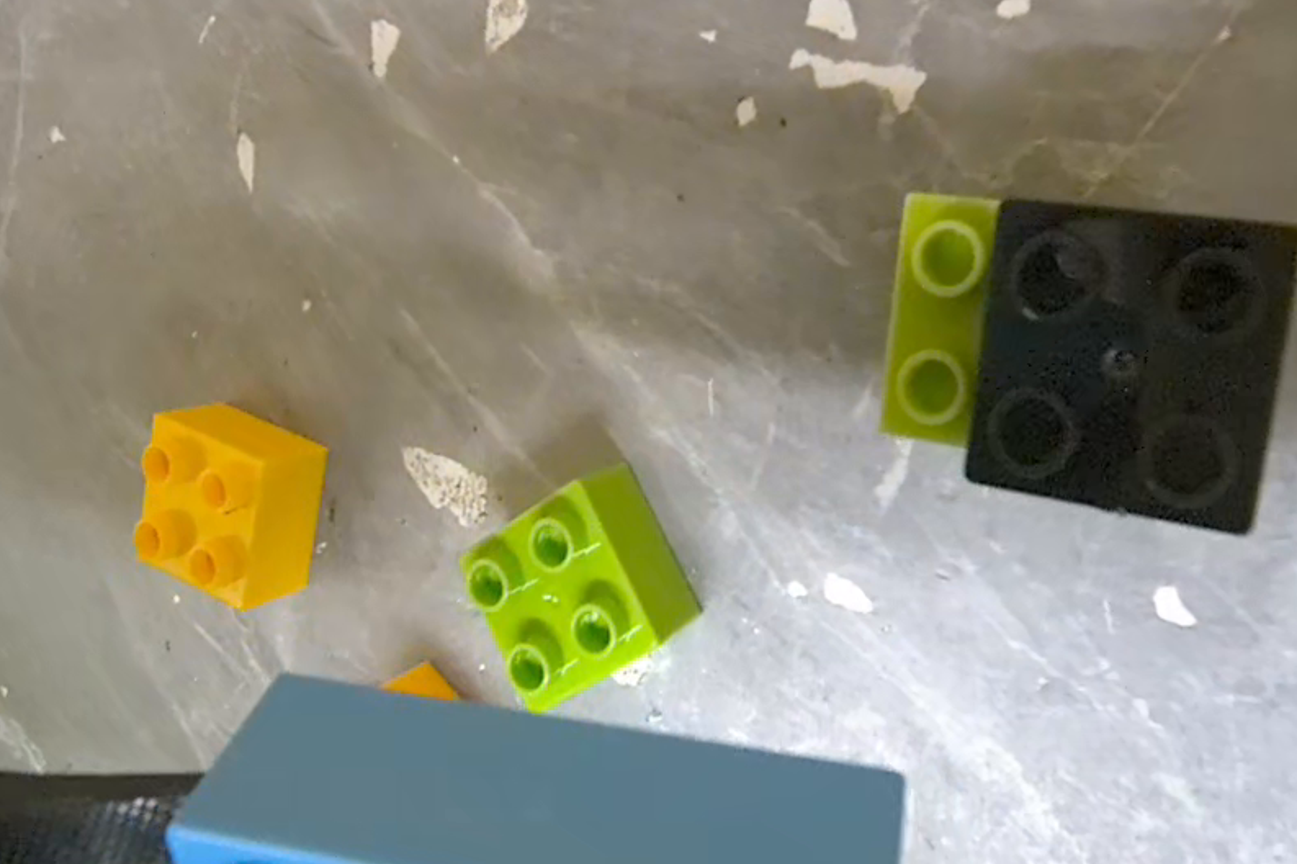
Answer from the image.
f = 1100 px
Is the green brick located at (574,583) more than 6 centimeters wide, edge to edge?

no

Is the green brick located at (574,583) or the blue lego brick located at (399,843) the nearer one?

the blue lego brick

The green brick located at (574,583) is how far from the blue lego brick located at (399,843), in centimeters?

about 10.3 centimeters

